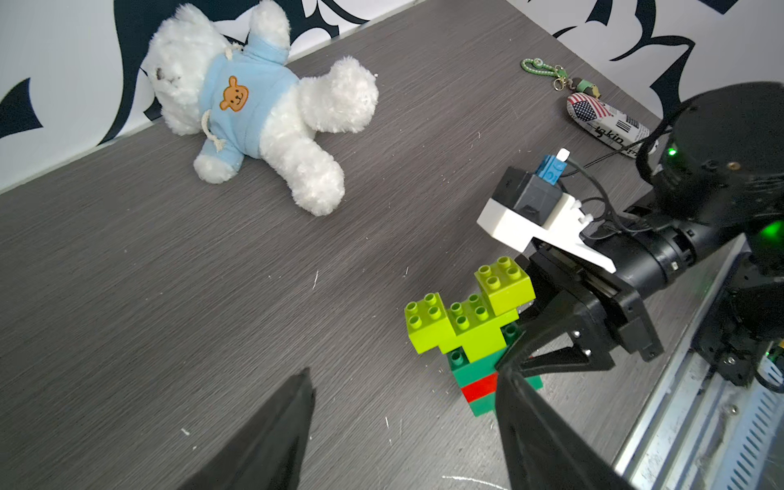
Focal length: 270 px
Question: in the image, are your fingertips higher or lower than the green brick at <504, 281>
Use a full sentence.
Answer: In the image, the fingertips appear lower than the green brick at <504, 281>.

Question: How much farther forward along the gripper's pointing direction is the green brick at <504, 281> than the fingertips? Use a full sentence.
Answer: Along where the gripper points, the separation between its tips and the green brick at <504, 281> is 9.4 cm.

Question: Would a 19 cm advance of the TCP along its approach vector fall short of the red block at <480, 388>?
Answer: nope

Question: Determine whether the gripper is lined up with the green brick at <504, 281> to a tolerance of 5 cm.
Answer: nope

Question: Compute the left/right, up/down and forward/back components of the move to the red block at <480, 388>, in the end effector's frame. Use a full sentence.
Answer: In the end effector's own frame, reaching the red block at <480, 388> takes a move of 6.4 cm right, 11.1 cm down and 8.0 cm forward.

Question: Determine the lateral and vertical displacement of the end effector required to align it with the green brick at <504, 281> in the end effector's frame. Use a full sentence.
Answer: In the gripper frame, pointing the fingers straight at the green brick at <504, 281> calls for a shift of 7.3 cm right and 2.4 cm down.

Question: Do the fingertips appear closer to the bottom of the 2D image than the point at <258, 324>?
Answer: Yep.

